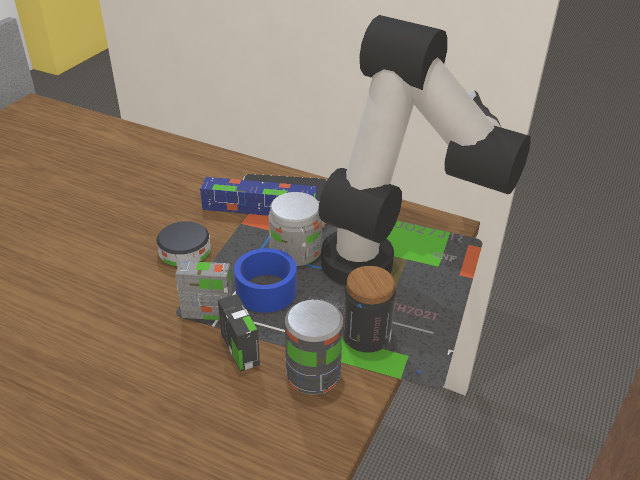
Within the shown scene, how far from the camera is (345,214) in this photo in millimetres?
1008

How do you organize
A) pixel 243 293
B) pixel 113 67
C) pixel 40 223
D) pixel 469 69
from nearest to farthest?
pixel 243 293
pixel 40 223
pixel 469 69
pixel 113 67

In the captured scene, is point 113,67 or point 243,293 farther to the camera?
point 113,67

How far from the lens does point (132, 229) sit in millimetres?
1180

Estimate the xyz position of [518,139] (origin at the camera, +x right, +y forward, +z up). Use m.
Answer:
(0.278, 0.958, 0.141)

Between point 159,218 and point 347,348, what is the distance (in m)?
0.442

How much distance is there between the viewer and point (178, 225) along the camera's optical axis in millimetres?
1133

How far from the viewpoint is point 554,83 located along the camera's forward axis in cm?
347.5

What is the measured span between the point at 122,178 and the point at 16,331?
1.329 feet

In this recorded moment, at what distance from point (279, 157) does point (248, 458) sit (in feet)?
3.332

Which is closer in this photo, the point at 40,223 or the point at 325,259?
the point at 325,259

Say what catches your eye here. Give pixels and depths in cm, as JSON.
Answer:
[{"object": "jar", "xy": [296, 226], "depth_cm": 105.6}]

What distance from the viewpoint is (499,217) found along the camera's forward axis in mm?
1536

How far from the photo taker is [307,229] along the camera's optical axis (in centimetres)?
106.3

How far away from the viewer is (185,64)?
1.696 m

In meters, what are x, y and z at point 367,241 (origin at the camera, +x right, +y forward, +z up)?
(0.073, 1.043, -0.002)

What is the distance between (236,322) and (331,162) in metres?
0.821

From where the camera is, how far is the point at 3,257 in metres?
1.116
